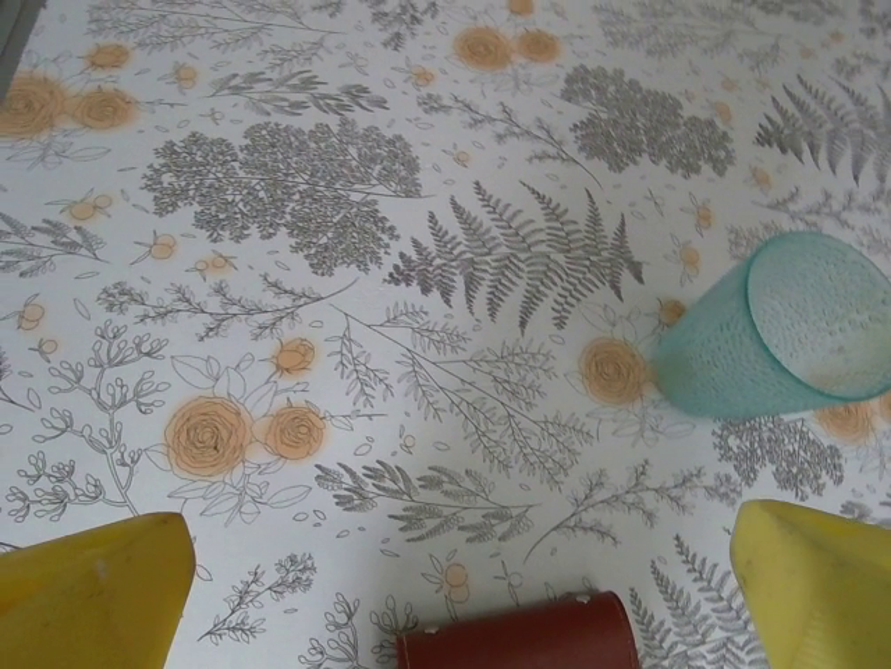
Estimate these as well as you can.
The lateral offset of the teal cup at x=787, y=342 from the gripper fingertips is 166 millimeters to the right.
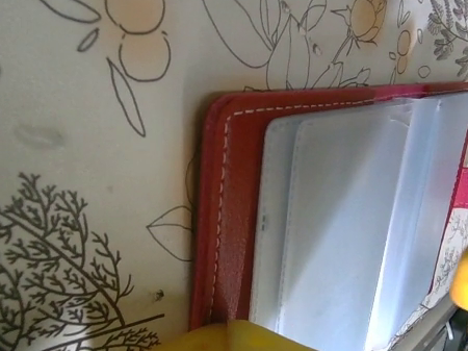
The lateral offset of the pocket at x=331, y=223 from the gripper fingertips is 28 millimeters to the right.
